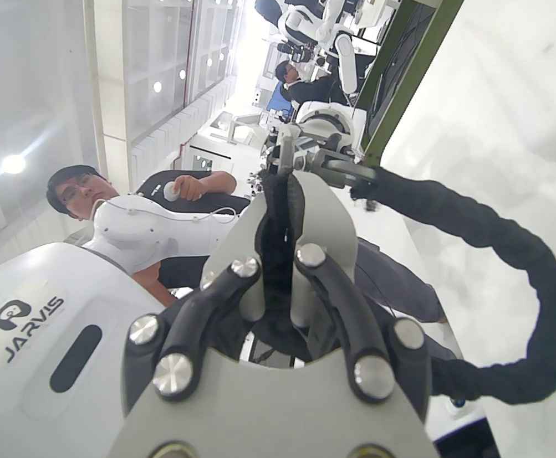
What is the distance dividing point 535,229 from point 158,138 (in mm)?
6217

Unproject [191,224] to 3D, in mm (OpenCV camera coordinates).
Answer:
(-178, -8, 547)

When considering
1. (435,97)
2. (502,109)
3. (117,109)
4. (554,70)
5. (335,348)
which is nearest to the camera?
(335,348)

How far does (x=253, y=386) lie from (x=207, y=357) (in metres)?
0.01

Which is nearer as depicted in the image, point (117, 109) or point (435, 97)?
point (435, 97)

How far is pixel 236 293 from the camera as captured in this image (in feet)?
0.27

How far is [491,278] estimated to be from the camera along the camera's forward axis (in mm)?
277

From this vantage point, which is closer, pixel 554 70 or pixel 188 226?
pixel 554 70

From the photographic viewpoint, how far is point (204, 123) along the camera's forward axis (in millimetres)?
6141

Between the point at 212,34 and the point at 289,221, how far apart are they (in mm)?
7071

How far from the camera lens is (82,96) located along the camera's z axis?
357.9 centimetres

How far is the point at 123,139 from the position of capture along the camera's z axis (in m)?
4.39

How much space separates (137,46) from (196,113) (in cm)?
188.3

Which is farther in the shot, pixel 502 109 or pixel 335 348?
pixel 502 109

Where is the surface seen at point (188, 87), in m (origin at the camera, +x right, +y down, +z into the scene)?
(-2.098, -3.258, 5.800)

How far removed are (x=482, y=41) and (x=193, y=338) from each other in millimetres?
503

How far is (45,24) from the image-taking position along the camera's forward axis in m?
2.66

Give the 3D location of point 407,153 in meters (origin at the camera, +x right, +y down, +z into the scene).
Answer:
(0.247, -0.142, 0.493)

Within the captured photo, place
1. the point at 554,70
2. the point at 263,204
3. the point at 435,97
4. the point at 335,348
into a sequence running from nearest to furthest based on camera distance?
the point at 335,348 → the point at 263,204 → the point at 554,70 → the point at 435,97

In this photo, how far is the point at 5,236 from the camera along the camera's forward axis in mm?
3171

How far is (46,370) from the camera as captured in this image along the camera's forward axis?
0.26 m

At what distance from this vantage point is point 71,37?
9.944 ft

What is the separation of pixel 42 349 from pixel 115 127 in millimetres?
5003
